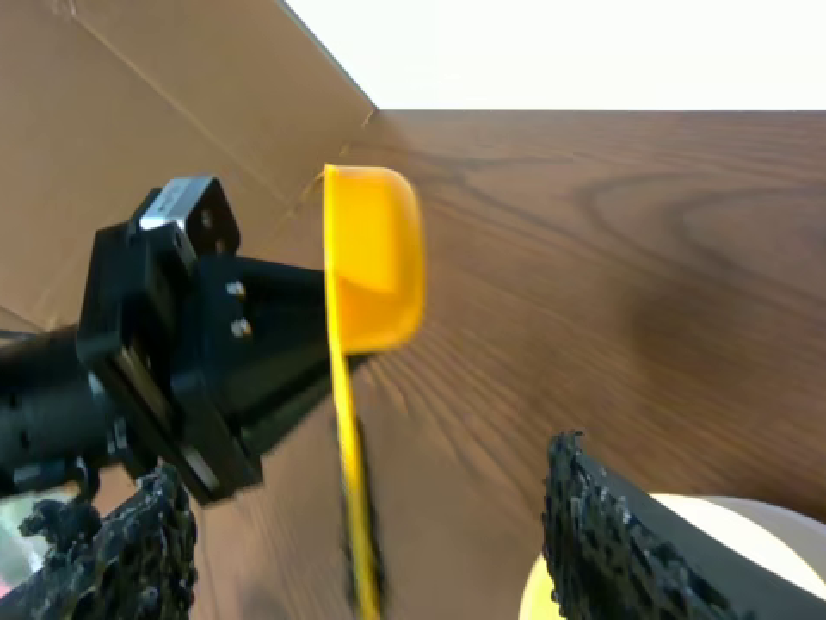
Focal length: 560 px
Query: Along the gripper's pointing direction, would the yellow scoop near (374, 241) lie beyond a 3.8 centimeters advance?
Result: yes
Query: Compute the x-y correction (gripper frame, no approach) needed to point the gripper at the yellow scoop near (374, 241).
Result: 0.7 centimeters to the right / 2.1 centimeters up
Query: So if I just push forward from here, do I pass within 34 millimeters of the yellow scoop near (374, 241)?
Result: yes
